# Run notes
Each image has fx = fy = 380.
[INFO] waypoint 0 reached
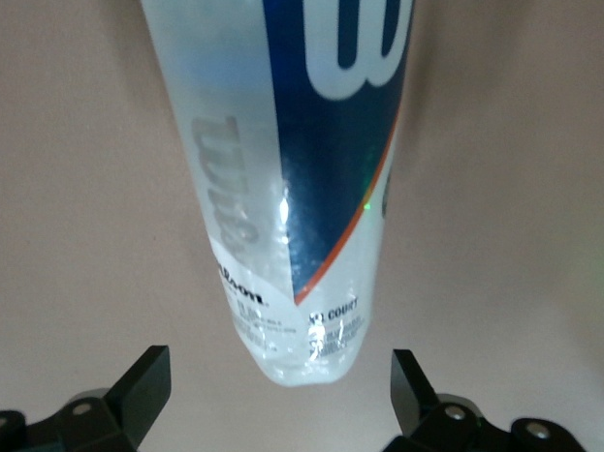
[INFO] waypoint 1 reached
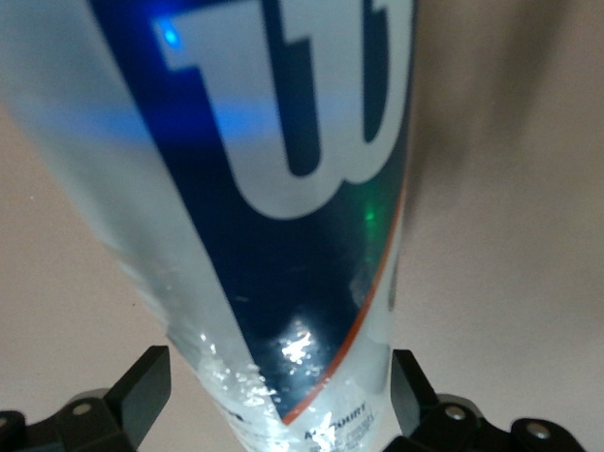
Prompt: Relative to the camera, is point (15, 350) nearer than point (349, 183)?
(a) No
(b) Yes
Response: a

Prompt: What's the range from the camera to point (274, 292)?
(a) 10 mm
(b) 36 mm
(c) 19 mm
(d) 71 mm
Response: d

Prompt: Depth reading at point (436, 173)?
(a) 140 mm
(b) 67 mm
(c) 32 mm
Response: a

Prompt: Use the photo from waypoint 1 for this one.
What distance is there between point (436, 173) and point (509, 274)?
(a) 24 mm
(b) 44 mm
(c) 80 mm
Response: c

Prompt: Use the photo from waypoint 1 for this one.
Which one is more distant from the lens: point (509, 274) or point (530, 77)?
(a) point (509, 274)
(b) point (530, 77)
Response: a

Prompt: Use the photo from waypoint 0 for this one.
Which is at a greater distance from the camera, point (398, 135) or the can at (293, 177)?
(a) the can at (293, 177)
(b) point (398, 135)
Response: b

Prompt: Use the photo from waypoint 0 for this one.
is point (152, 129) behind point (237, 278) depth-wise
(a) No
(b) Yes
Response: b

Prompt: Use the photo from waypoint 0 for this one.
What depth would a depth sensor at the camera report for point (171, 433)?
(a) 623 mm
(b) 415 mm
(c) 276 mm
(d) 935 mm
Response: b

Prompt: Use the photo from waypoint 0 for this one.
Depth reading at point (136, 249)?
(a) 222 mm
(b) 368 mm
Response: a

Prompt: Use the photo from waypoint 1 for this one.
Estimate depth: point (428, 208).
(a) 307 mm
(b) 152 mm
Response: b

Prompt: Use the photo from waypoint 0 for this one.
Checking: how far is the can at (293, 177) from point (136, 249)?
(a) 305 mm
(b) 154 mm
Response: b

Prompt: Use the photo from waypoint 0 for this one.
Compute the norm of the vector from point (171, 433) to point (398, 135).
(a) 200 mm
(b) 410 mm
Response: b

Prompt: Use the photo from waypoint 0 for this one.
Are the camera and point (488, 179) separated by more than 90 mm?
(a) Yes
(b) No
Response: a

